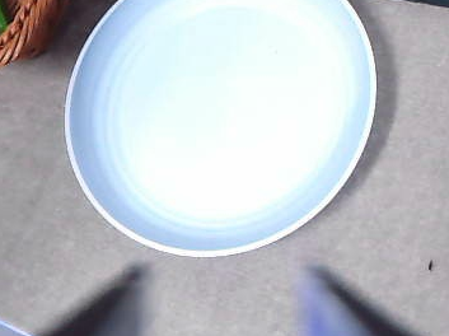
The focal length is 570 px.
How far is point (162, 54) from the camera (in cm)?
39.5
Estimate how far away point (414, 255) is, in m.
0.32
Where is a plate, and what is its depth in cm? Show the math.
Position in the image: (220, 97)
Edge pixels: (76, 176), (364, 32)
Size in pixels = sqrt((364 - 76)^2 + (176 - 32)^2) = 322 px
True size: about 19.9 cm
Distance = focal length * true size / size in pixels = 570 * 19.9 / 322 = 35.2 cm
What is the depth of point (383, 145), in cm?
34.1
